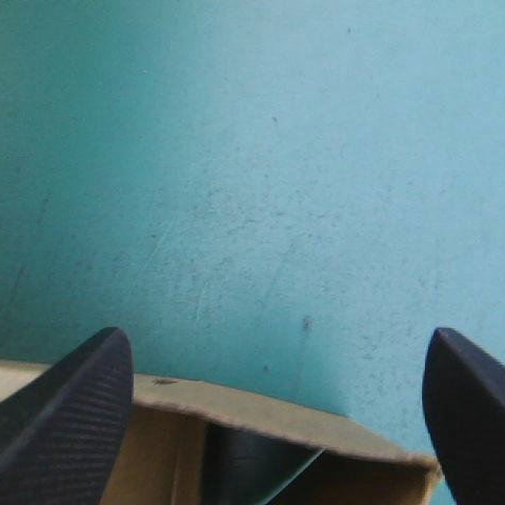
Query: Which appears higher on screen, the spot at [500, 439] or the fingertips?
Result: The fingertips are higher in the photo.
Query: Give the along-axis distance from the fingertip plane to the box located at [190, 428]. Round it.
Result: Counting only the direction the gripper points, the box located at [190, 428] is ahead of the jaw tips by 16 centimetres.
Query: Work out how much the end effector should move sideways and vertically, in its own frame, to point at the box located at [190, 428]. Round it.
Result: To center the box located at [190, 428] on the tool axis, the gripper moves 5 centimetres left and 16 centimetres down.
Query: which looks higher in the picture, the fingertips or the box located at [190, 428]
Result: In the picture, the fingertips appear higher than the box located at [190, 428].
